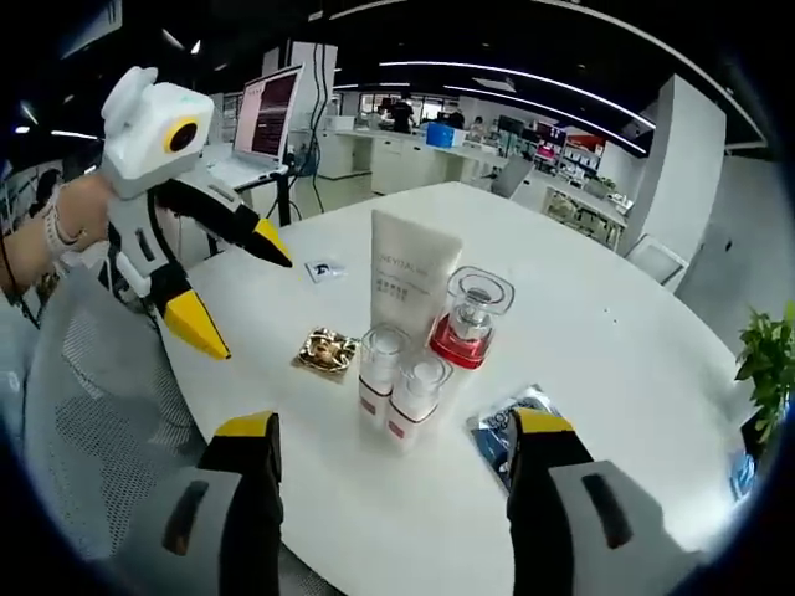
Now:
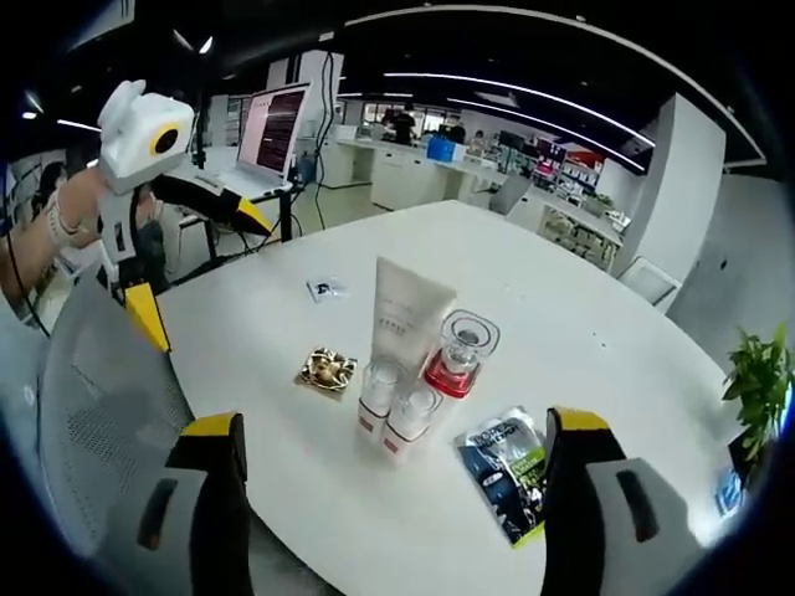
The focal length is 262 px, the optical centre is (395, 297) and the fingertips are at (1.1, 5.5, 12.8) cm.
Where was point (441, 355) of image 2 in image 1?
[449, 320]
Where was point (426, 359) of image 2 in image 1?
[432, 325]
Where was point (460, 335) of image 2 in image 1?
[470, 293]
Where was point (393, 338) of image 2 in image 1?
[393, 302]
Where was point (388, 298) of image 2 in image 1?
[386, 255]
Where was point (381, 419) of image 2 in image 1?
[384, 397]
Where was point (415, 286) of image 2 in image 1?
[416, 238]
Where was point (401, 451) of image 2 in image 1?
[408, 435]
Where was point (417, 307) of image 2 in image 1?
[420, 263]
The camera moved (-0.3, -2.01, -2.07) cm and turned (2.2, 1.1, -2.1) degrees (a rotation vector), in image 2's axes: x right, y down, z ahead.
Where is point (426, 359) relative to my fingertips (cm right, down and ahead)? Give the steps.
In image 1: (432, 325)
Lens distortion: small
With the camera's turn undone = (432, 325) rotated by (-2.2, -1.1, 2.1) degrees = (426, 336)
Parallax in y = 336 − 359 = -23 px
Pixels from centre = 336 − 297 = 39 px
Depth = (focal length × move down − pixels from centre × move ahead) ÷ parallax = (262 × (-2.01) − 39 × (-2.07)) ÷ (-23) = (-526.62 − (-80.73)) ÷ (-23) = -445.89 ÷ (-23) = 19.4 cm
Right of the camera ≈ 2.4 cm
Down from the camera ≈ 4.7 cm
From the fingertips = (right, down, depth) − fingertips = (2.4, 4.7, 19.4) − (1.1, 5.5, 12.8) = (1.3, -0.8, 6.6) cm
Between the fingers? no
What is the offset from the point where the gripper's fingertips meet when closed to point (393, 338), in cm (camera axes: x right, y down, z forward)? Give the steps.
In image 1: (393, 302)
Lens distortion: small
With the camera's turn undone = (393, 302) rotated by (-2.2, -1.1, 2.1) degrees = (388, 312)
Parallax in y = 312 − 338 = -26 px
Pixels from centre = 312 − 297 = 15 px
Depth = (focal length × move down − pixels from centre × move ahead) ÷ parallax = (262 × (-2.01) − 15 × (-2.07)) ÷ (-26) = (-526.62 − (-31.05)) ÷ (-26) = -495.57 ÷ (-26) = 19.1 cm
Right of the camera = (x − centre x) × depth ÷ focal length = (393 − 395) × 19.1 ÷ 262 = -0.1 cm
Down from the camera = (y − centre y) × depth ÷ focal length = (338 − 297) × 19.1 ÷ 262 = 3.0 cm
From the fingertips = (right, down, depth) − fingertips = (-0.1, 3.0, 19.1) − (1.1, 5.5, 12.8) = (-1.2, -2.5, 6.3) cm
Between the fingers? no
